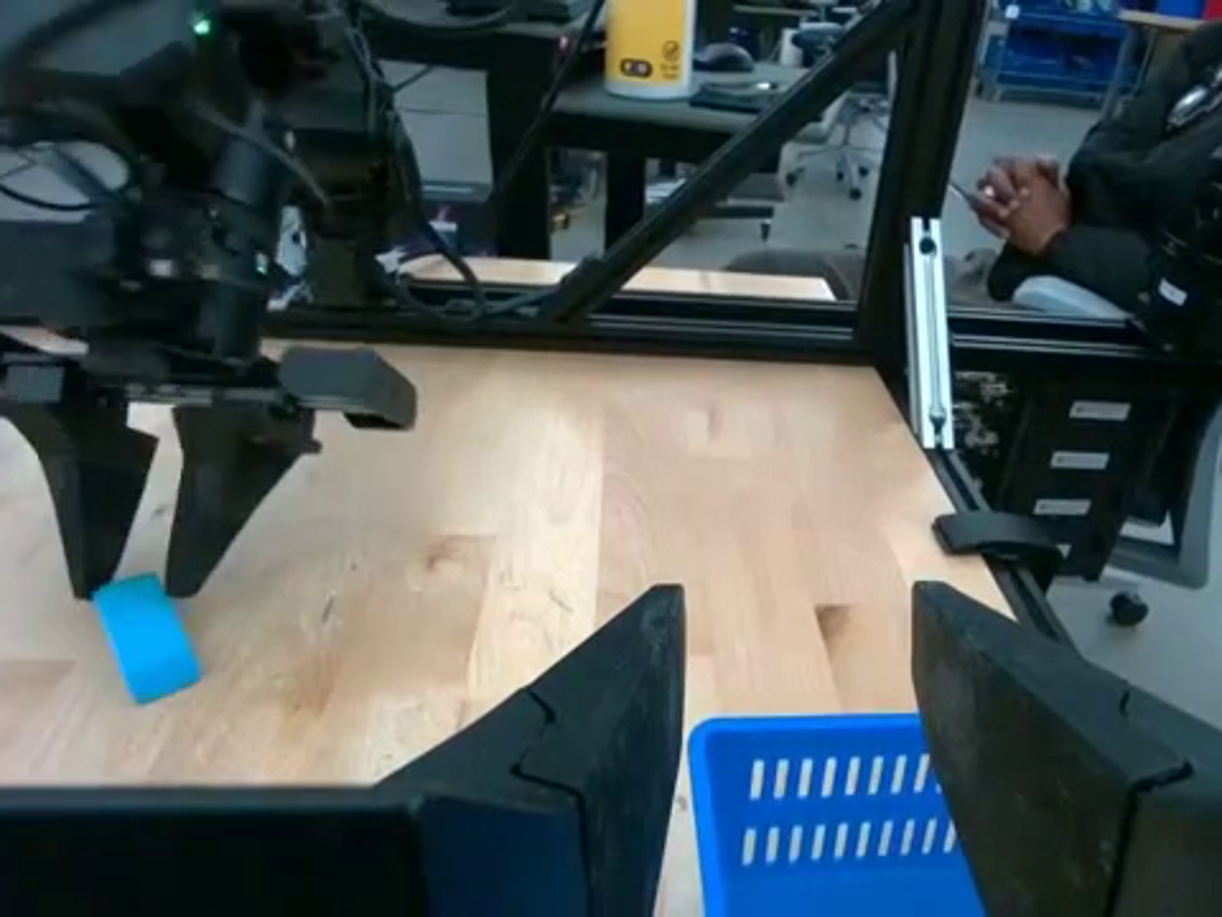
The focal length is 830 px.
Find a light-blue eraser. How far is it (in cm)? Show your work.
Position in the image: (154, 650)
Endpoints: (125, 580), (170, 694)
Span in the image = √((170 − 125)² + (694 − 580)²) = 123 px
Actual span ≈ 4.3 cm
Distance = focal length × actual span / span in the image = 830 × 4.3 / 123 = 29.0 cm
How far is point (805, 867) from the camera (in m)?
0.244
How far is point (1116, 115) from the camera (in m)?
1.130
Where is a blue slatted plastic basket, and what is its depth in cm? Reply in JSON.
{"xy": [821, 813], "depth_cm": 23.7}
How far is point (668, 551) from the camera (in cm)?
37.6
